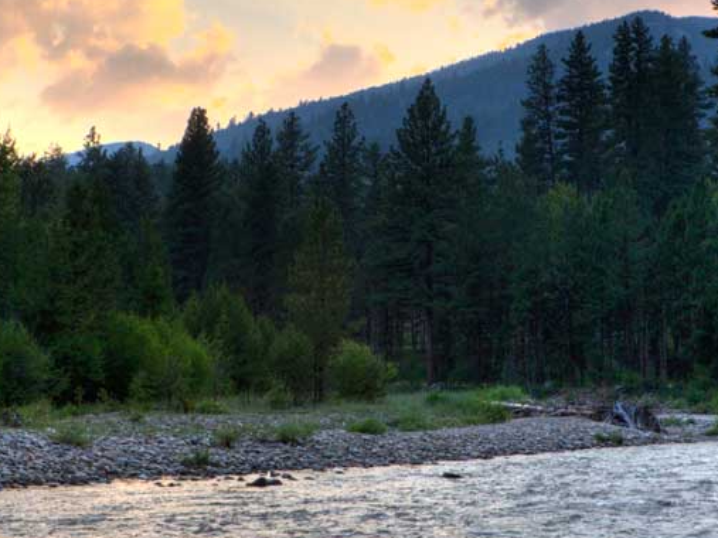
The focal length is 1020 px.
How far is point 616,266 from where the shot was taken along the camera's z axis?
72341 mm

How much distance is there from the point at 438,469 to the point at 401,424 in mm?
11827

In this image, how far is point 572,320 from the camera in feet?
248

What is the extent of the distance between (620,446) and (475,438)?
4.98 m

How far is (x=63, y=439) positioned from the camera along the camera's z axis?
24.9m

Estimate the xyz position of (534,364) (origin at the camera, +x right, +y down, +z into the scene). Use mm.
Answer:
(13531, 7336, 80014)

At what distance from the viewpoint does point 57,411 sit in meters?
33.3

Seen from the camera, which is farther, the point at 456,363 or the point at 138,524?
the point at 456,363

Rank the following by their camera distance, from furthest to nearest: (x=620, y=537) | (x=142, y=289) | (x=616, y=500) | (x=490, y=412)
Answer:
(x=142, y=289)
(x=490, y=412)
(x=616, y=500)
(x=620, y=537)

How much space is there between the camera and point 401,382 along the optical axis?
74.6 metres

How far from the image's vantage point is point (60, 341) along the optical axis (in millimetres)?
38340

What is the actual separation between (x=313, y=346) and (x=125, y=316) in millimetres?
8865

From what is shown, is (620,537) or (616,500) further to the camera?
(616,500)

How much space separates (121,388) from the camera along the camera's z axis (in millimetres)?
39704

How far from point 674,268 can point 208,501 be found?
5863 centimetres

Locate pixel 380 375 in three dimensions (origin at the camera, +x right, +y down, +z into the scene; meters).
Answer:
(0.92, 4.74, 45.94)

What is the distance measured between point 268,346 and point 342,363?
5546 mm

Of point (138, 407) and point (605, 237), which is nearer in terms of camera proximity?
point (138, 407)

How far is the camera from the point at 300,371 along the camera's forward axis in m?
46.3

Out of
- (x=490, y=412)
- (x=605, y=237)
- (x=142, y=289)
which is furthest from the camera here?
(x=605, y=237)

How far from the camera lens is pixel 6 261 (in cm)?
4425

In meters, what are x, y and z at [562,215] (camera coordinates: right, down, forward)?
(15.67, -4.14, 79.23)

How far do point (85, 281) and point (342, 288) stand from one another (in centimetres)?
1250
